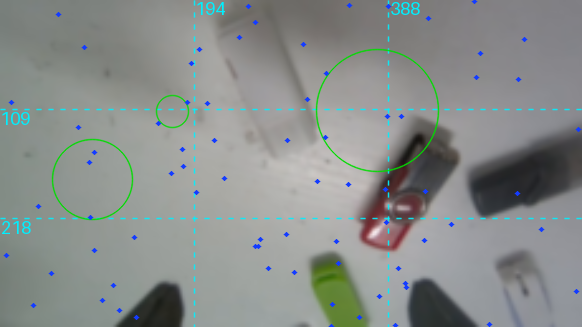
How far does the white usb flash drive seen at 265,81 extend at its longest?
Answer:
about 57 mm
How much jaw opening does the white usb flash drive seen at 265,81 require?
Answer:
about 23 mm
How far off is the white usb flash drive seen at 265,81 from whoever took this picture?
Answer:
about 115 mm
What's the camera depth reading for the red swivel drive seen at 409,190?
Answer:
about 128 mm
